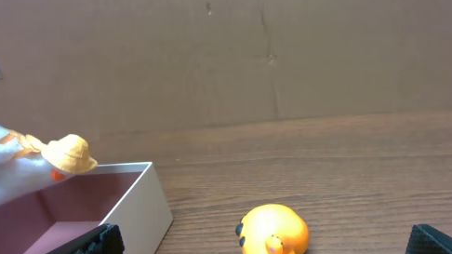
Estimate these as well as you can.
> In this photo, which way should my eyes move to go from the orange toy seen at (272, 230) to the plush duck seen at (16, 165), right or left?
left
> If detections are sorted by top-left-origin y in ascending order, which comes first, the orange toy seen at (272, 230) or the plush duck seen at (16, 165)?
the plush duck
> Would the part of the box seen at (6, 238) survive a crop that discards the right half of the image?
yes
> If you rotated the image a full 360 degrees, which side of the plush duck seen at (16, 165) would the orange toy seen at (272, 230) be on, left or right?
right
